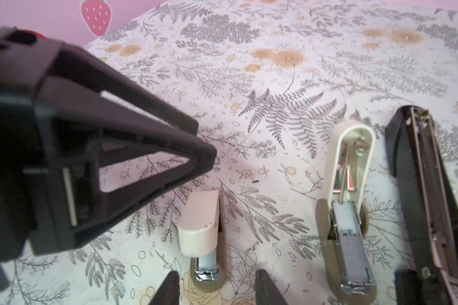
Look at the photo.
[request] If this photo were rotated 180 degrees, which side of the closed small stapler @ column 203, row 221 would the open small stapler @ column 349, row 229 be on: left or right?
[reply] left
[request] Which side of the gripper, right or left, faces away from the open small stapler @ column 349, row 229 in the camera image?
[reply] left
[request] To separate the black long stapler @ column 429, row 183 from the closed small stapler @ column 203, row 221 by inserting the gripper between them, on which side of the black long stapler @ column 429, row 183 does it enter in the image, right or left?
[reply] left
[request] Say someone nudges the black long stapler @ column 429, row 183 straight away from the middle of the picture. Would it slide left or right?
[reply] right
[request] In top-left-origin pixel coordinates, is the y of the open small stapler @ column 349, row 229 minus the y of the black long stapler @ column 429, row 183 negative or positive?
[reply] positive
